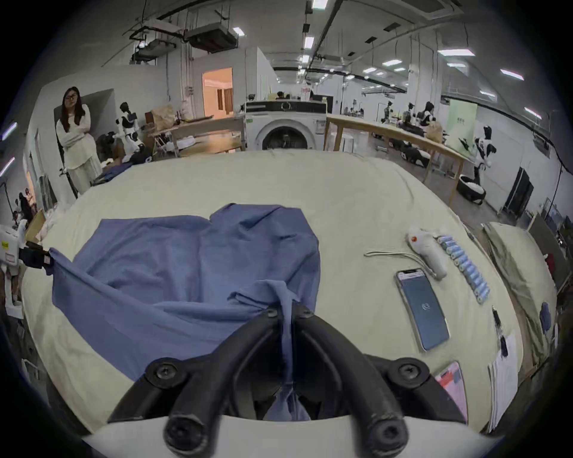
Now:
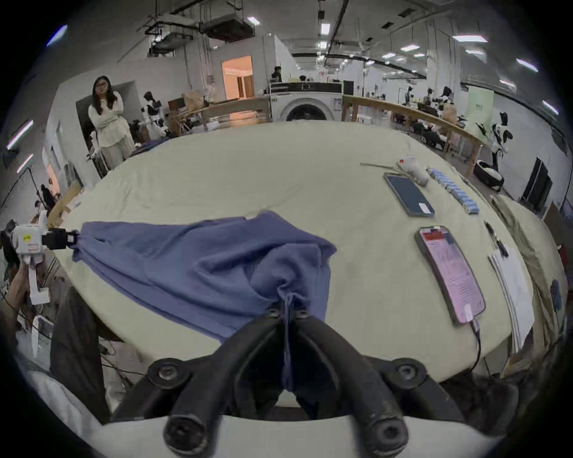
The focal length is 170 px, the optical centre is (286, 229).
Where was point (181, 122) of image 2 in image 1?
[156, 136]
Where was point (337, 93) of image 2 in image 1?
[320, 114]
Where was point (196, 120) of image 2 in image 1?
[169, 136]
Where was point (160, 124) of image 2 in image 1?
[134, 138]
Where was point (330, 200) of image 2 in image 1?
hidden
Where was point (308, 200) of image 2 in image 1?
hidden
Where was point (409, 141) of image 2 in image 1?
[406, 180]
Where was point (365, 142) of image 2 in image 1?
[361, 194]
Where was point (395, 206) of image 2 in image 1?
[407, 342]
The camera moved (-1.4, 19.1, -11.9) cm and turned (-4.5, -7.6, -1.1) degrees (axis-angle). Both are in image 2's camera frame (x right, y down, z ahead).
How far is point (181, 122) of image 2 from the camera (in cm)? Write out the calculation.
Match in image 1: (156, 136)
Lens distortion: too large to triangulate
Depth ~ 330.1 cm
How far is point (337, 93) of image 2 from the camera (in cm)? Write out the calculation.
Match in image 1: (320, 114)
Lens distortion: too large to triangulate
Depth ~ 101.7 cm
